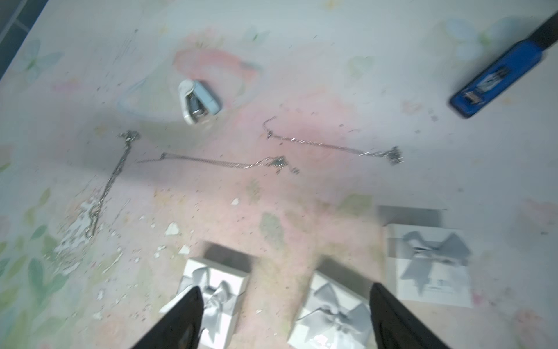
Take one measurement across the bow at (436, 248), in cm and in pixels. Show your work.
True size ≈ 6.4 cm
Edges: (406, 269), (457, 235)
Apparent size = sqrt((457 - 406)^2 + (269 - 235)^2) = 61 px
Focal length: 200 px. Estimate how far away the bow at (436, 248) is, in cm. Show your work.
Distance from the camera = focal length * true size / apparent size = 200 * 6.4 / 61 = 21.0 cm
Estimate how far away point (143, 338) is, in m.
0.07
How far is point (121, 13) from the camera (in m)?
0.44
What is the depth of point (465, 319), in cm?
22.2
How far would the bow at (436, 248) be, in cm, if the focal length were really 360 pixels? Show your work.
Distance from the camera = focal length * true size / apparent size = 360 * 6.4 / 61 = 37.8 cm
